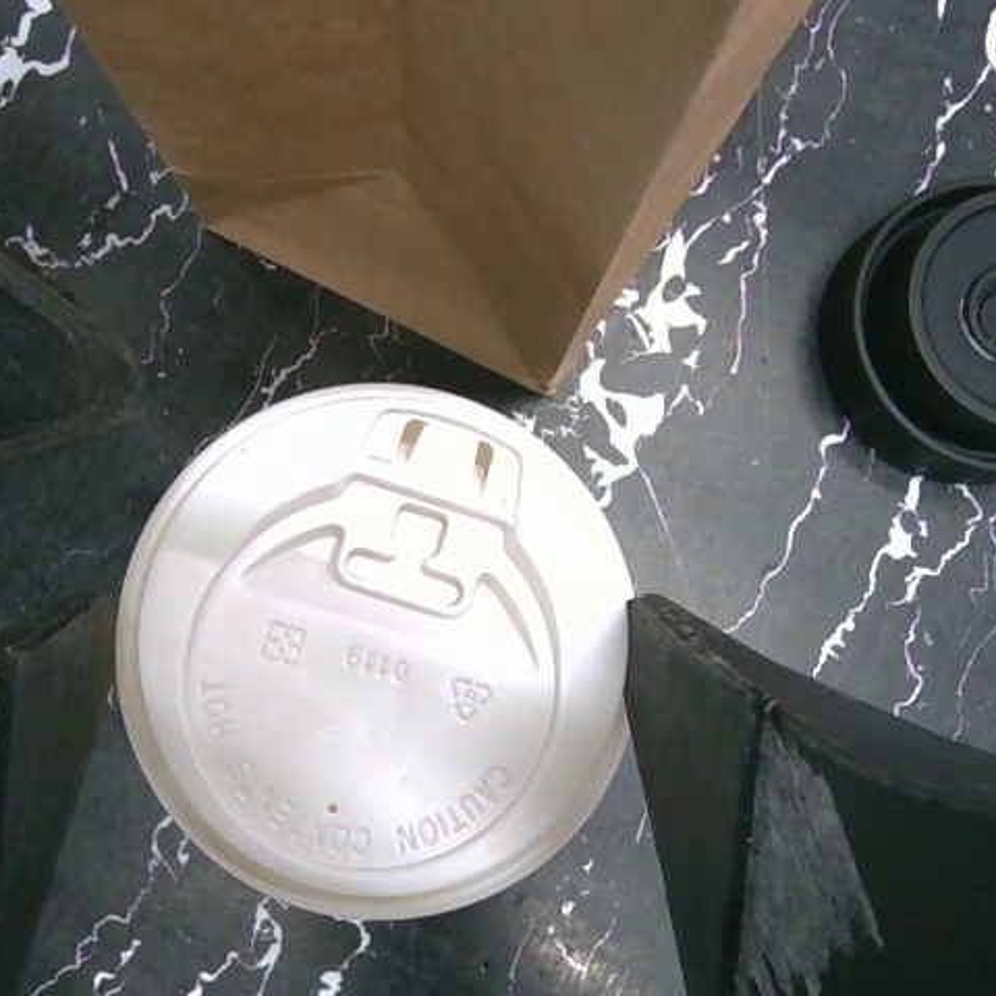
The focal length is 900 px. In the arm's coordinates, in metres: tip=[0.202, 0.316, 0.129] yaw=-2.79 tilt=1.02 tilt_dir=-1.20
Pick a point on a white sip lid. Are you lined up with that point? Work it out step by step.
White sip lid: pixel (378, 586)
Spot straight below the gripper: (361, 613)
Gap right in the image ~ 0.004 m
Gap up in the image ~ 0.004 m
Image right, in the arm's axes = (cos(yaw), sin(yaw)) = (cos(-2.79), sin(-2.79)) = (-0.939, -0.344)
Image up, in the arm's axes = (-sin(yaw), cos(yaw)) = (0.344, -0.939)
Move = gap right * image right + gap up * image up = 0.004 * (-0.939, -0.344) + 0.004 * (0.344, -0.939) = (-0.002, -0.005) m
Goal = tip + move = (0.202, 0.316) + (-0.002, -0.005) = (0.200, 0.311) m
Distance to move = sqrt((-0.002)**2 + (-0.005)**2) = 0.005 m
Lined up (within 0.02 m)? 0.005 < 0.02, so yes
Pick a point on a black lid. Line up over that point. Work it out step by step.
Black lid: pixel (990, 341)
Spot straight below the gripper: (361, 613)
Gap right in the image ~ 0.168 m
Gap up in the image ~ 0.076 m
Image right, in the arm's axes = (cos(yaw), sin(yaw)) = (cos(-2.79), sin(-2.79)) = (-0.939, -0.344)
Image up, in the arm's axes = (-sin(yaw), cos(yaw)) = (0.344, -0.939)
Move = gap right * image right + gap up * image up = 0.168 * (-0.939, -0.344) + 0.076 * (0.344, -0.939) = (-0.132, -0.129) m
Goal = tip + move = (0.202, 0.316) + (-0.132, -0.129) = (0.070, 0.187) m
Distance to move = sqrt((-0.132)**2 + (-0.129)**2) = 0.185 m
Lined up to begin with (within 0.02 m)? 0.185 >= 0.02, so no
